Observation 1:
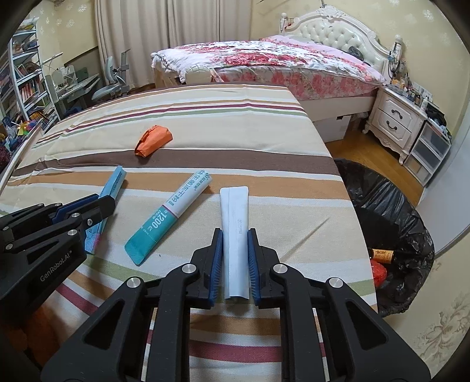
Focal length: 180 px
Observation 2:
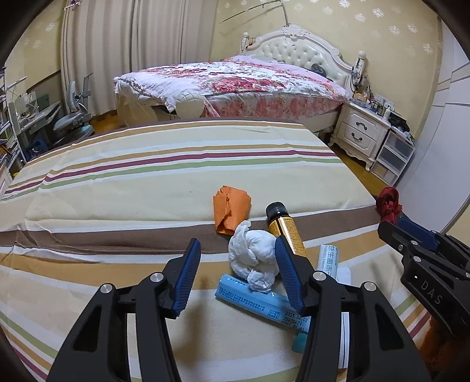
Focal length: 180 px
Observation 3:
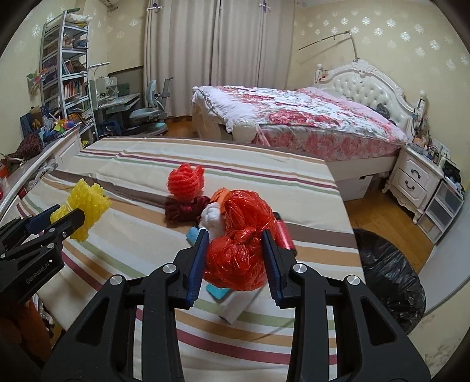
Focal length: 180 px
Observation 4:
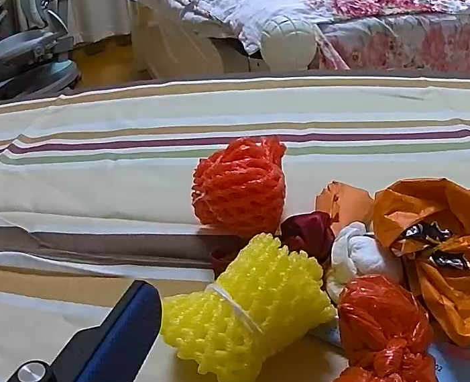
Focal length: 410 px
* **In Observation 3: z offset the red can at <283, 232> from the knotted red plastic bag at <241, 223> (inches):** 4
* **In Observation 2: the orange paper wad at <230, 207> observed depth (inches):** 6
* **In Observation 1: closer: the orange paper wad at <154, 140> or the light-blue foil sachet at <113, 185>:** light-blue foil sachet
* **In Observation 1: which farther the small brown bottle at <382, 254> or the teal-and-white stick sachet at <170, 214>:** small brown bottle
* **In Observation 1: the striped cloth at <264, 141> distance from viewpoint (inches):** 8
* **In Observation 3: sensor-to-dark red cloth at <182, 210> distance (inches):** 9
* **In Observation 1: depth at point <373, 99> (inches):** 45
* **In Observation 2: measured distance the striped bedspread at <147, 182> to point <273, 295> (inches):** 7
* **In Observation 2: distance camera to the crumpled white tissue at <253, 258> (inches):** 4
